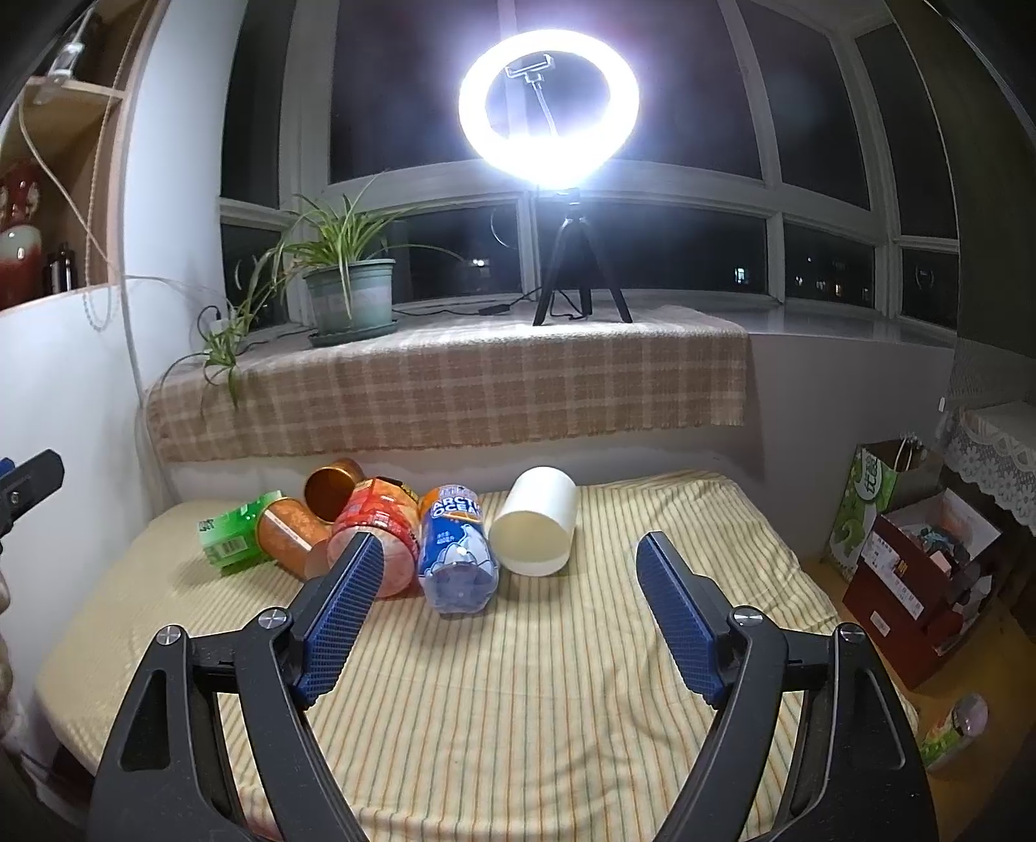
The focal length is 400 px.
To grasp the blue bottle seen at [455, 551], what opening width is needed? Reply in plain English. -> The blue bottle seen at [455, 551] measures 5.8 centimetres across.
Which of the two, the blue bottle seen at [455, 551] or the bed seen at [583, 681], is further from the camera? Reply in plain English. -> Seen from the camera, of the blue bottle seen at [455, 551] and the bed seen at [583, 681] the further one is the blue bottle.
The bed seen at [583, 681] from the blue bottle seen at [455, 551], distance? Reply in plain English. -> distance from the bed seen at [583, 681] to the blue bottle seen at [455, 551] is roughly 13.6 centimetres
